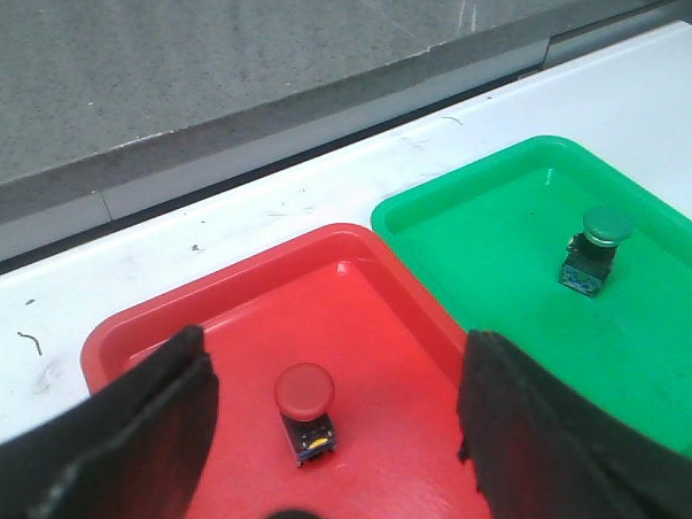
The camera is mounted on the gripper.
Operator: From the camera's viewpoint, is the surface at (275,467) closer in than the surface at (48,36)?
Robot: Yes
Operator: Compute the depth of the surface at (298,405) in camera coordinates. Give it in cm. Reply in plain English.
Robot: 34.9 cm or so.
Operator: The surface at (584,68) to the surface at (48,36), how far, in cm? Reply in plain English.
Robot: Close to 67.8 cm.
